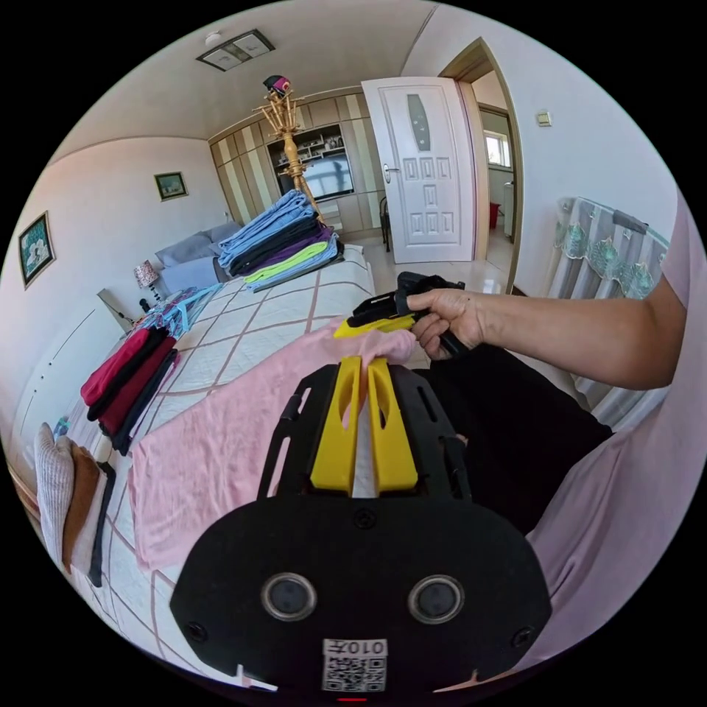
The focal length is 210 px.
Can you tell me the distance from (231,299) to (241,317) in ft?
0.949

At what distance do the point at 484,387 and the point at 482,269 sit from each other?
239.7 cm

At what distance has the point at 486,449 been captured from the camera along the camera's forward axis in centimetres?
24.4

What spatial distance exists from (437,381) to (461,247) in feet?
8.224

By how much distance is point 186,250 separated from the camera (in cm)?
189.5

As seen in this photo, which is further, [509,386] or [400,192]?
[400,192]

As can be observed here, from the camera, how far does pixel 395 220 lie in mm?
1995

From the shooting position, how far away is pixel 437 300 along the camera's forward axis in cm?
23.8

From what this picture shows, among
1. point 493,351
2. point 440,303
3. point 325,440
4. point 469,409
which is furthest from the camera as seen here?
point 493,351

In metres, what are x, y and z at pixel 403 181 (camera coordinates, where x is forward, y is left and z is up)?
(1.649, -0.506, 1.889)

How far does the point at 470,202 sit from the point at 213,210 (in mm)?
3950

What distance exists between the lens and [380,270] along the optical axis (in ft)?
7.574

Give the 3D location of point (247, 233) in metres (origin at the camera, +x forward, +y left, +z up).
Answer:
(0.648, 0.421, 0.494)

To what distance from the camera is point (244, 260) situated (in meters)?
0.692

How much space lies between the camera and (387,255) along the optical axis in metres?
2.677

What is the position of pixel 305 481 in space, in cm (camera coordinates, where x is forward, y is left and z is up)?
(6.2, 1.7, -4.1)

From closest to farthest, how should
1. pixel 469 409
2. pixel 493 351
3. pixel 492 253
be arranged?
1. pixel 469 409
2. pixel 493 351
3. pixel 492 253

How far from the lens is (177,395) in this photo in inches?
16.04

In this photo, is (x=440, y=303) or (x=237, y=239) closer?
(x=440, y=303)

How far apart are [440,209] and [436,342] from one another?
2412mm

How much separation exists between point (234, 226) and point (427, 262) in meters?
3.306

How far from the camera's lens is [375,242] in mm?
3248

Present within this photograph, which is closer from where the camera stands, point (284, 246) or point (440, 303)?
point (440, 303)
